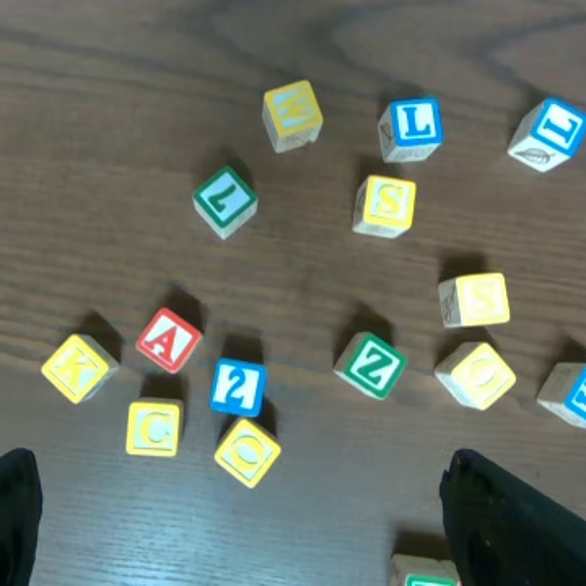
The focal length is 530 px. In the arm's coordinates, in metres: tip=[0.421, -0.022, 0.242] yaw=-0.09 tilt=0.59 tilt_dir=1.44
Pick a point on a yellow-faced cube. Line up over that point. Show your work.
Yellow-faced cube: at (249, 448)
Going straight down, the gripper lands at: (225, 401)
Offset right in the image ≈ 0.014 m
Offset up in the image ≈ -0.027 m
Image right, in the arm's axes = (cos(yaw), sin(yaw)) = (cos(-0.09), sin(-0.09)) = (0.996, -0.090)
Image up, in the arm's axes = (-sin(yaw), cos(yaw)) = (0.090, 0.996)
Move = offset right × image right + offset up × image up = 0.014 × (0.996, -0.090) + (-0.027) × (0.090, 0.996) = (0.012, -0.028) m
Goal = tip + move = (0.421, -0.022) + (0.012, -0.028) = (0.433, -0.050) m
Distance to move = √(0.012² + (-0.028)²) = 0.030 m
Already lined up (within 0.02 m)? 0.030 ≥ 0.02, so no
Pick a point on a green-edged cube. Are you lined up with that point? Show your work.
Green-edged cube: at (223, 197)
Going straight down, the gripper lands at: (225, 401)
Offset right in the image ≈ -0.002 m
Offset up in the image ≈ 0.122 m
Image right, in the arm's axes = (cos(yaw), sin(yaw)) = (cos(-0.09), sin(-0.09)) = (0.996, -0.090)
Image up, in the arm's axes = (-sin(yaw), cos(yaw)) = (0.090, 0.996)
Move = offset right × image right + offset up × image up = -0.002 × (0.996, -0.090) + 0.122 × (0.090, 0.996) = (0.009, 0.122) m
Goal = tip + move = (0.421, -0.022) + (0.009, 0.122) = (0.430, 0.100) m
Distance to move = √(0.009² + 0.122²) = 0.122 m
Lined up (within 0.02 m)? 0.122 ≥ 0.02, so no
